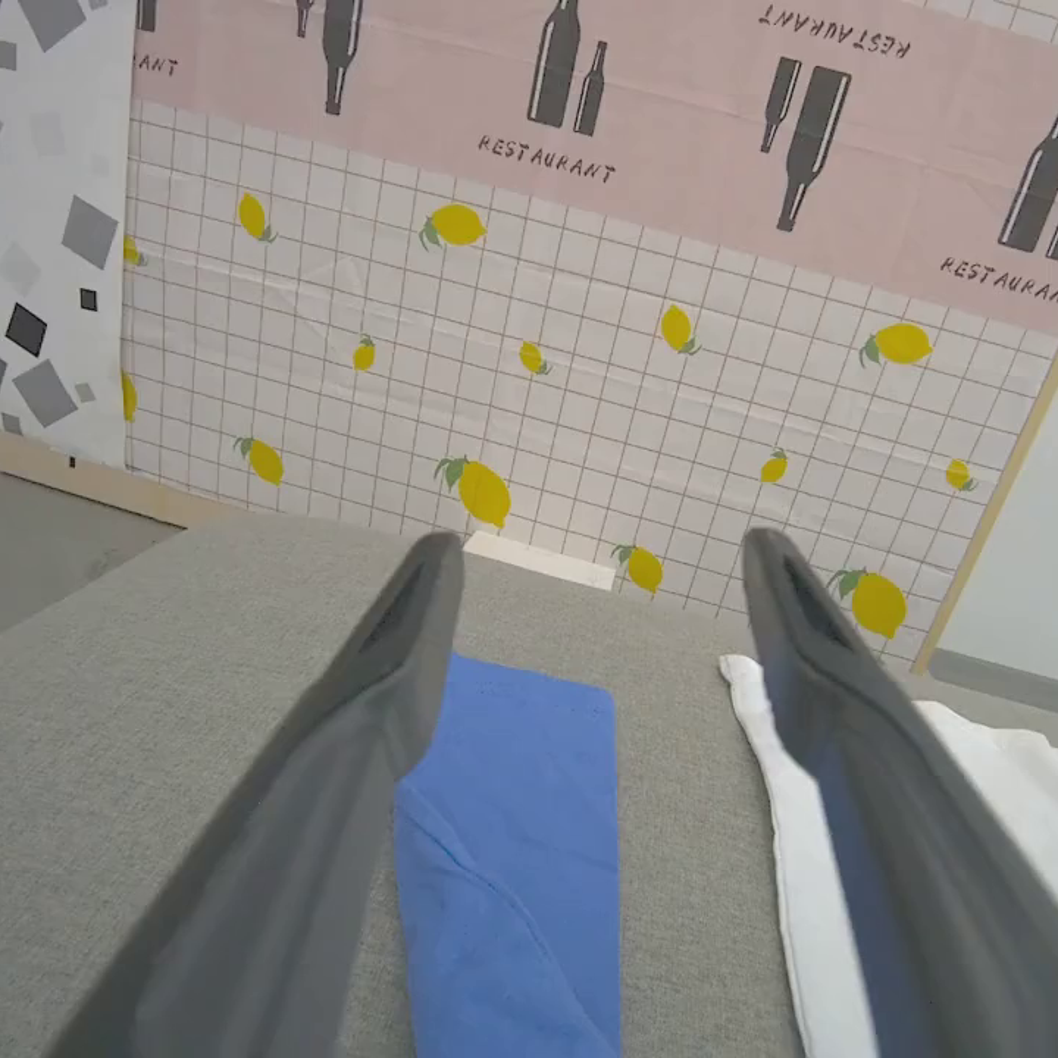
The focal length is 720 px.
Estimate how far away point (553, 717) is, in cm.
38.3
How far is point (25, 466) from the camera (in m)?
1.192
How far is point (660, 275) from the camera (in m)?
0.930
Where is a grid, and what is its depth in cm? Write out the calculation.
Pixel: (631, 438)
Edge pixels: (127, 285), (983, 504)
Size in the image = √((983 - 127)² + (504 - 285)²) = 884 px
Real size ≈ 124.9 cm
Depth = focal length · real size / size in the image = 720 · 124.9 / 884 = 101.7 cm
